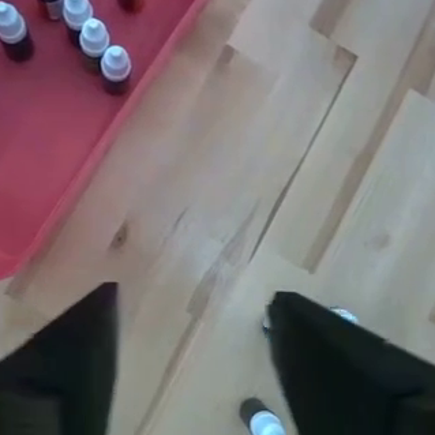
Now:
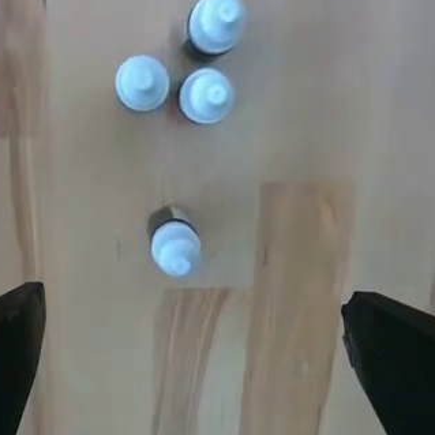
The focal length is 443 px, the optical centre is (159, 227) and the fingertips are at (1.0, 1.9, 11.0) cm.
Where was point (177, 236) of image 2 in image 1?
[272, 421]
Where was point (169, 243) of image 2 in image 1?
[268, 425]
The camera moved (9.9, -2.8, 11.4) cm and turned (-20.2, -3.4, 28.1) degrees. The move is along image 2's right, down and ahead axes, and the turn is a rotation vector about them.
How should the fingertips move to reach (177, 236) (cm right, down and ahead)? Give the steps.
Same point in image 1: (272, 421)
Lens distortion: small
Without the rotation = (272, 421) rotated by (20.2, 3.4, -28.1) degrees = (330, 184)
Disparity in x = 330 - 177 = 153 px
Pixels from centre = 330 - 159 = 171 px
Depth = (focal length · move right - pixels from centre · move ahead) / disparity = (443 · 9.9 - 171 · 11.4) / 153 = (4385.7 - 1949.4) / 153 = 2436.3 / 153 = 15.9 cm
Right of the camera = (x - centre x) · depth / focal length = (177 - 159) · 15.9 / 443 = 0.6 cm
Down from the camera = (y - centre y) · depth / focal length = (236 - 227) · 15.9 / 443 = 0.3 cm
From the fingertips = (right, down, depth) - fingertips = (0.6, 0.3, 15.9) - (1.0, 1.9, 11.0) = (-0.4, -1.6, 4.9) cm
Between the fingers? no
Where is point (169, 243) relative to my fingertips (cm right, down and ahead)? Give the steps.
Same point in image 1: (268, 425)
Lens distortion: small
Without the rotation = (268, 425) rotated by (20.2, 3.4, -28.1) degrees = (328, 190)
Disparity in x = 328 - 169 = 159 px
Pixels from centre = 328 - 159 = 169 px
Depth = (focal length · move right - pixels from centre · move ahead) / disparity = (443 · 9.9 - 169 · 11.4) / 159 = (4385.7 - 1926.6) / 159 = 2459.1 / 159 = 15.5 cm
Right of the camera = (x - centre x) · depth / focal length = (169 - 159) · 15.5 / 443 = 0.3 cm
Down from the camera = (y - centre y) · depth / focal length = (243 - 227) · 15.5 / 443 = 0.6 cm
From the fingertips = (right, down, depth) - fingertips = (0.3, 0.6, 15.5) - (1.0, 1.9, 11.0) = (-0.7, -1.3, 4.5) cm
Between the fingers? no
